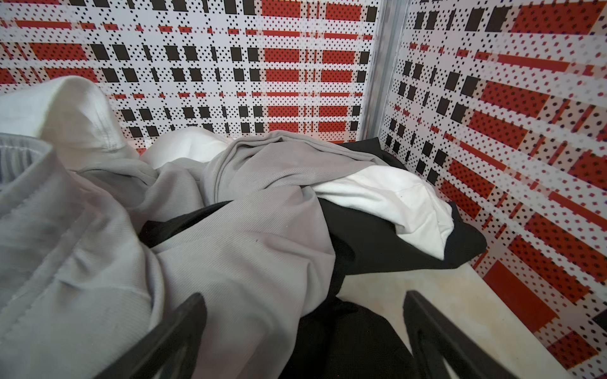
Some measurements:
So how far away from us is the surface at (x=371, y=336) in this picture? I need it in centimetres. 17 centimetres
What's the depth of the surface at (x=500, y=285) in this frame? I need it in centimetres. 27 centimetres
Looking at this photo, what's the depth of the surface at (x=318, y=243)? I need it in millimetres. 171 millimetres
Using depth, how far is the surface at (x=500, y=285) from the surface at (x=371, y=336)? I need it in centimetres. 22 centimetres
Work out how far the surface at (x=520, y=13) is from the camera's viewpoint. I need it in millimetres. 225 millimetres
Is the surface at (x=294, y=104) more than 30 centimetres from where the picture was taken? yes
